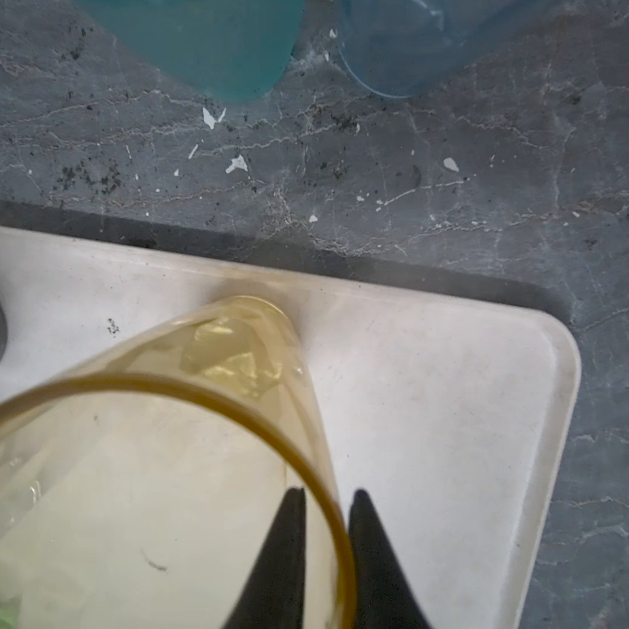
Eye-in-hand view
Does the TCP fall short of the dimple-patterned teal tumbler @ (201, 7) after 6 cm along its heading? No.
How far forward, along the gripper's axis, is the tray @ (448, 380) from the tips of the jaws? 108 mm.
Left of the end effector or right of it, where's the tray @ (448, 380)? Right.
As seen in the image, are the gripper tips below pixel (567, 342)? Yes.
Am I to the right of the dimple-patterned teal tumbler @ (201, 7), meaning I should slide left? Yes.
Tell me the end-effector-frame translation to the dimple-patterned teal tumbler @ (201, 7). 27 mm to the left, 102 mm up, 45 mm forward.
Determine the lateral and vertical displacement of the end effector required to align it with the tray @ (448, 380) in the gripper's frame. 71 mm to the right, 54 mm down.
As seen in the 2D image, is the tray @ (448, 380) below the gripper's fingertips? No.
